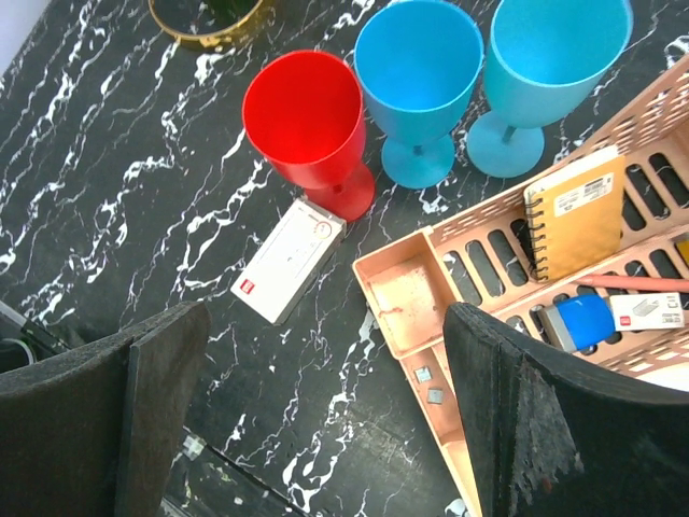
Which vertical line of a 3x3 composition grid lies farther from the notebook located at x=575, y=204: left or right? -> left
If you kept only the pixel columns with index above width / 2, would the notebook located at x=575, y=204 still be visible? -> yes
